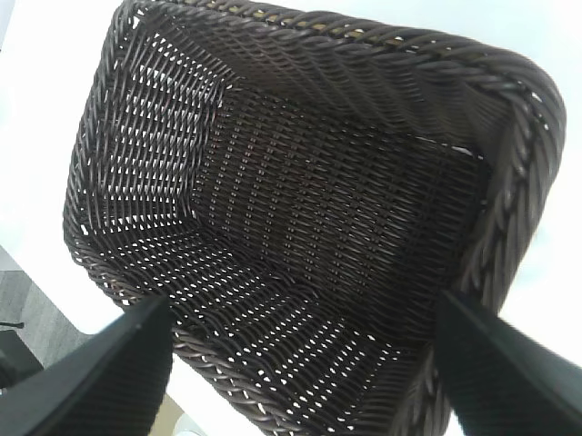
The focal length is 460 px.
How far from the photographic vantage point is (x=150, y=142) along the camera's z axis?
1.201 feet

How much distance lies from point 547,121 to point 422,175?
0.143m

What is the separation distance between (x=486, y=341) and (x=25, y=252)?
53.4 centimetres

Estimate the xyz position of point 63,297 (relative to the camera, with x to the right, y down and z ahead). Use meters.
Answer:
(-0.231, 0.090, 0.471)

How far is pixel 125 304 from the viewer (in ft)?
0.962

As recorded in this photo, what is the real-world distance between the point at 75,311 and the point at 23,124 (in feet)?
0.799

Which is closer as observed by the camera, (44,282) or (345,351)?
(345,351)

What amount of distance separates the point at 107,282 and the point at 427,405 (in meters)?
0.216

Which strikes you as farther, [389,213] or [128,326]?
[389,213]

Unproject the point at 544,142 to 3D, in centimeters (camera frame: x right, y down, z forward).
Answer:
(8.7, -2.3, 16.3)

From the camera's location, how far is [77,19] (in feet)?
1.753

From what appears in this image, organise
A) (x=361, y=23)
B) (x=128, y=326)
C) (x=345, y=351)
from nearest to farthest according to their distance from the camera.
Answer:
(x=128, y=326) < (x=361, y=23) < (x=345, y=351)

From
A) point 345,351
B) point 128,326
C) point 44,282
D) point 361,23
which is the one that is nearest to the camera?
point 128,326

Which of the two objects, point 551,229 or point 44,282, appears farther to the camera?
point 44,282

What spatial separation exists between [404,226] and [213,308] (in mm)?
134

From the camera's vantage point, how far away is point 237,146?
0.382 m

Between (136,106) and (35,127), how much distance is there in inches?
10.42

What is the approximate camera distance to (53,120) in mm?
525

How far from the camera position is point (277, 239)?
1.154 ft

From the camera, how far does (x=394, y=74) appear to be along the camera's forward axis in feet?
0.692

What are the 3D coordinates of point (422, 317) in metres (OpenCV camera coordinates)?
(0.080, 0.068, 0.291)

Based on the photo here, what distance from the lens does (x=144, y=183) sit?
37.2 cm

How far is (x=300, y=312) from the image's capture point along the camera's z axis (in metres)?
0.317
